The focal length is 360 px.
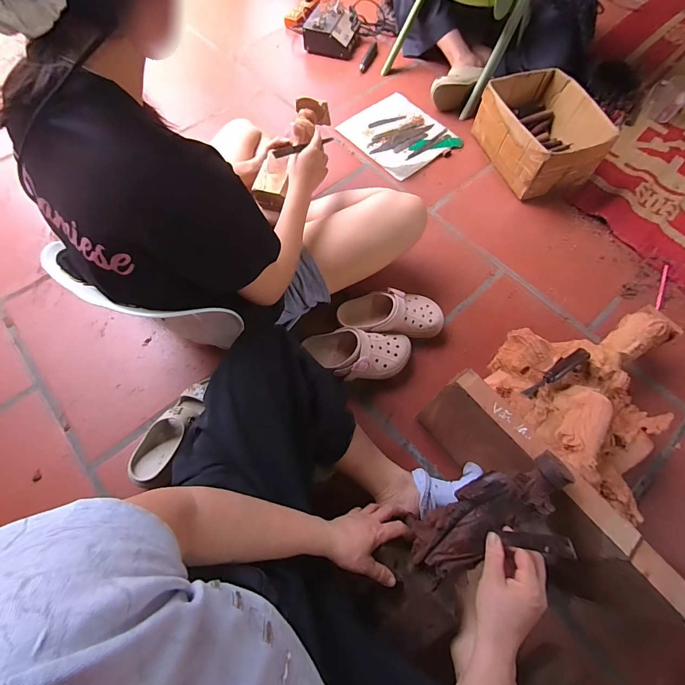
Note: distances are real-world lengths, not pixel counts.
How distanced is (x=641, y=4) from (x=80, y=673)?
2.507 metres

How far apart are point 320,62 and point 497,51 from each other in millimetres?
630

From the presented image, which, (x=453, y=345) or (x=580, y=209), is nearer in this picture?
(x=453, y=345)

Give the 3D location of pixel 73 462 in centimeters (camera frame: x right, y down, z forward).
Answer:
(-55.1, 24.5, 73.8)

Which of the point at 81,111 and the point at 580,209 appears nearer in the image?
the point at 81,111

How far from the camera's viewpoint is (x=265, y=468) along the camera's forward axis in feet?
1.677

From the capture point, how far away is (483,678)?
40.4 cm

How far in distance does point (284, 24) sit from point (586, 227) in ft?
4.609

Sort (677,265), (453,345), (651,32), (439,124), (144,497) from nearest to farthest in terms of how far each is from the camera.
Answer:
(144,497)
(453,345)
(677,265)
(439,124)
(651,32)

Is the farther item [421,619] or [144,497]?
[421,619]

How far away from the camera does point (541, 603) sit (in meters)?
0.425

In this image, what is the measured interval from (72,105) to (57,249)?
0.291m

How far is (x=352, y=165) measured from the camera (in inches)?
43.68

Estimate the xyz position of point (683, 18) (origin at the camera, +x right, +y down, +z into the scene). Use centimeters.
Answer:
(141.8, -135.0, 144.6)

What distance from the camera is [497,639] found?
416 mm

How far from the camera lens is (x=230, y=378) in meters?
0.542

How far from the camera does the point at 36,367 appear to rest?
81.7cm

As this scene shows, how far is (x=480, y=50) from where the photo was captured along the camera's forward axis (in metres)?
1.186

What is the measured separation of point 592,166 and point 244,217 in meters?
1.030

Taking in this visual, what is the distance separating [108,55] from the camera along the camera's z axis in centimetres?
38.9

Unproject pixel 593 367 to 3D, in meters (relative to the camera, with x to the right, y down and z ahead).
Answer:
(0.483, 0.047, 0.689)

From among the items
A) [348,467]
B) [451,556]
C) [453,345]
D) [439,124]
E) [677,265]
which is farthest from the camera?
[439,124]

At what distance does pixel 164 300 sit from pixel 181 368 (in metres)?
0.358
